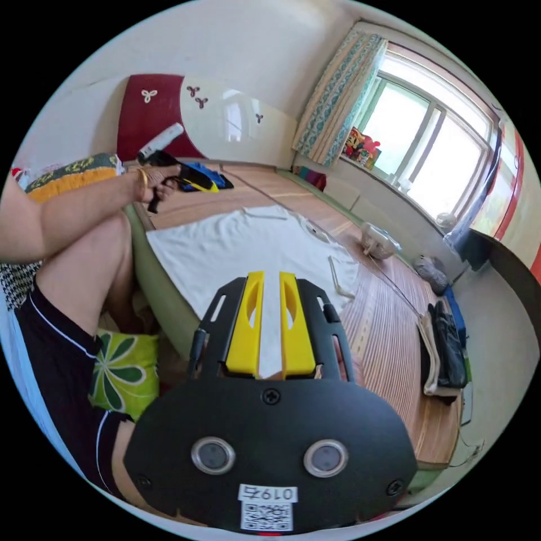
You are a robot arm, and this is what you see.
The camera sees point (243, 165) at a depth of 1.73 m.
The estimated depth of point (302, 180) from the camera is 2.43 m.
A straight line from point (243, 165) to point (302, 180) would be 1.17 m long.
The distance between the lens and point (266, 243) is 0.79 m.
